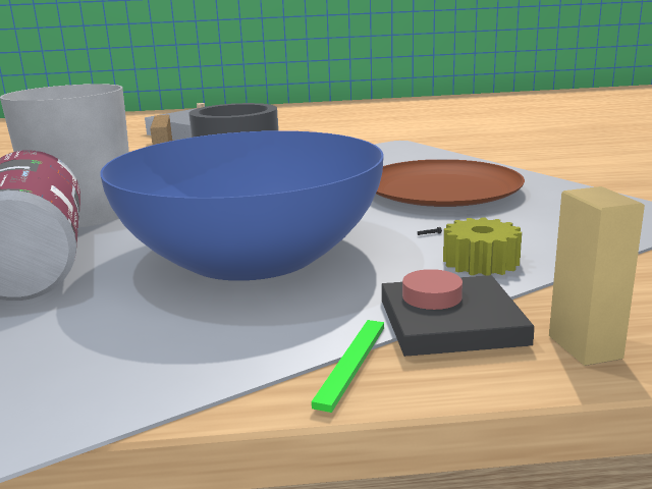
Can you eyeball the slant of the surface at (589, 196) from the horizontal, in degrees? 1
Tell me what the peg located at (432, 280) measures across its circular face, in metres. 0.03
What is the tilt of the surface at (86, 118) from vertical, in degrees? 2
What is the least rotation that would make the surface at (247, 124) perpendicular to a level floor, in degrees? 0
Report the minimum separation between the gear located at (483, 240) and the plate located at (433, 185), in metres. 0.07
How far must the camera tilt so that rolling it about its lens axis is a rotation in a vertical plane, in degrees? 21
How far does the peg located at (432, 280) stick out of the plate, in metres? 0.01
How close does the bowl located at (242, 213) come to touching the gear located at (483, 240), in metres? 0.05
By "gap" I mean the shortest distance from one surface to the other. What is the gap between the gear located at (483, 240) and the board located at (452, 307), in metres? 0.02
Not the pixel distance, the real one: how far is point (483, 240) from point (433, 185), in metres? 0.19
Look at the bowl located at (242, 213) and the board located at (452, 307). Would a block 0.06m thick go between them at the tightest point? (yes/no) No
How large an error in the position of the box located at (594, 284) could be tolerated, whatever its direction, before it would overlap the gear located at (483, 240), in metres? 0.07
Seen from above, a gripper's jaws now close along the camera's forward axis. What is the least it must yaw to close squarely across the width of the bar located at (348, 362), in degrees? 69
